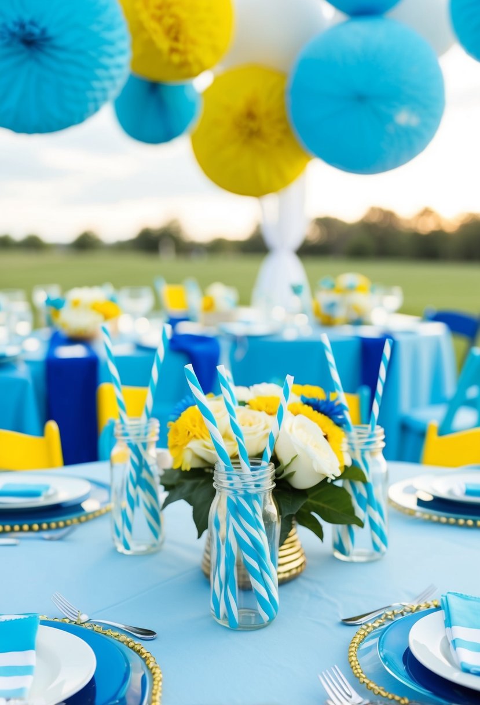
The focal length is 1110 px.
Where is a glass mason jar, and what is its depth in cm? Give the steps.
Position in the image: (244, 547)
Edge pixels: (244, 628), (251, 460)
Span in pixels = √((251 − 244)² + (628 − 460)²) = 168 px
Real span ≈ 12.7 cm
Distance = focal length × real span / span in pixels = 1110 × 12.7 / 168 = 83.9 cm
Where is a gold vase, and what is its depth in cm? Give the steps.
Position in the image: (284, 560)
Edge pixels: (202, 568), (304, 555)
Span in pixels = √((304 − 202)² + (568 − 555)²) = 103 px
Real span ≈ 8.5 cm
Distance = focal length × real span / span in pixels = 1110 × 8.5 / 103 = 91.6 cm
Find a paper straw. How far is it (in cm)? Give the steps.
Position in the image: (124, 421)
Edge pixels: (105, 326), (129, 550)
Span in pixels = √((129 − 105)² + (550 − 326)²) = 225 px
Real span ≈ 19.8 cm
Distance = focal length × real span / span in pixels = 1110 × 19.8 / 225 = 97.7 cm
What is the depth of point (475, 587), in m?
0.914
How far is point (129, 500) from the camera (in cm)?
97.5
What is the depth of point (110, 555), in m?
0.975
